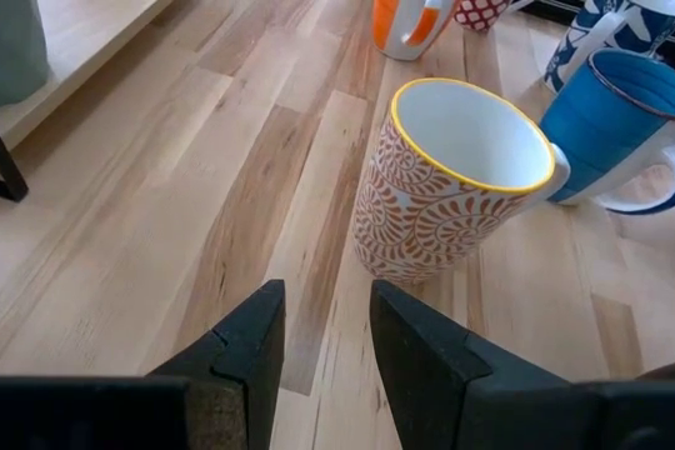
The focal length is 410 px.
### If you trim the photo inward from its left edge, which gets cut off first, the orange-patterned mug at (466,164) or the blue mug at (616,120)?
the orange-patterned mug

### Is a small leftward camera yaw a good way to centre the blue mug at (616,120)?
no

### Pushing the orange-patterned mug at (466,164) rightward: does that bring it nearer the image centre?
no

